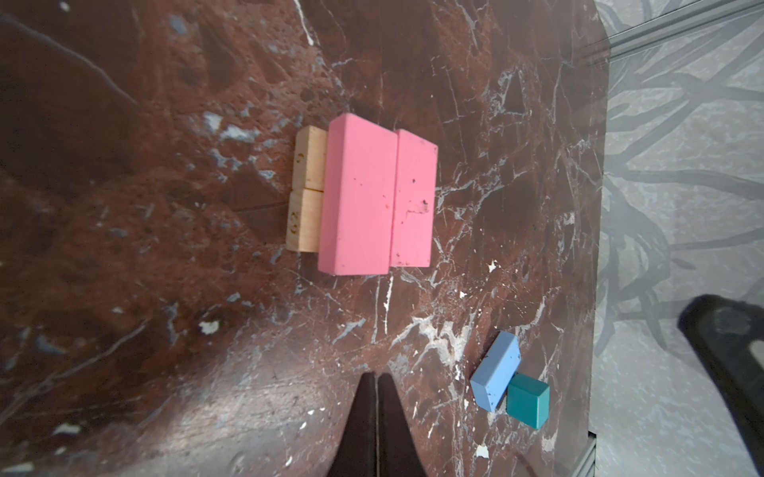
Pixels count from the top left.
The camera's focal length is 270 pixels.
(1) Which direction, left or right, is a sideways-moving arm going if it passes over the pink bar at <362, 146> before the light blue block at <492, 376>?
Solution: right
(2) Which side of the pink bar would I tap, right or left as seen in the image, to move it farther from the teal cube at <526, 391>?
Solution: right
(3) Is it correct to say that the pink bar sits farther from the camera than the light blue block at <492, 376>?
Solution: no
